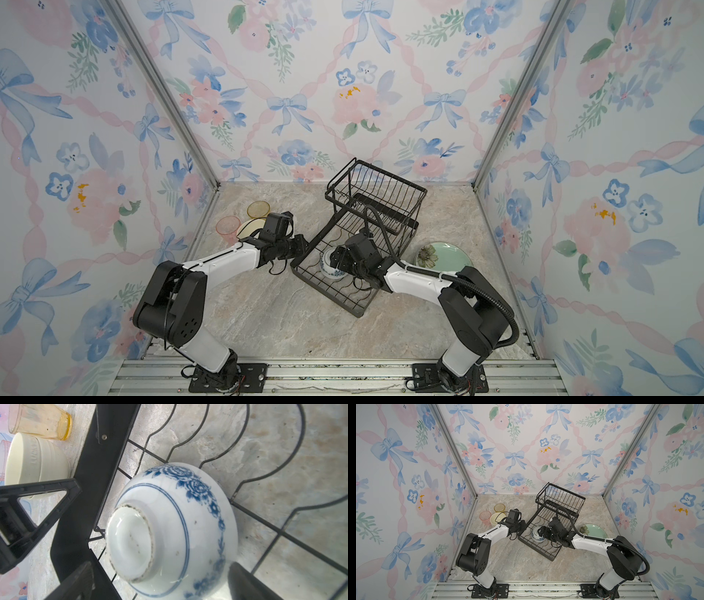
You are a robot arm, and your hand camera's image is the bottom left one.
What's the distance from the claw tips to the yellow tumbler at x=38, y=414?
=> 13.6in
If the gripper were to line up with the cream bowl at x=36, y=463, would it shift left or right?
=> Left
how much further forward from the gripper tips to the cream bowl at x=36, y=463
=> 7.4in
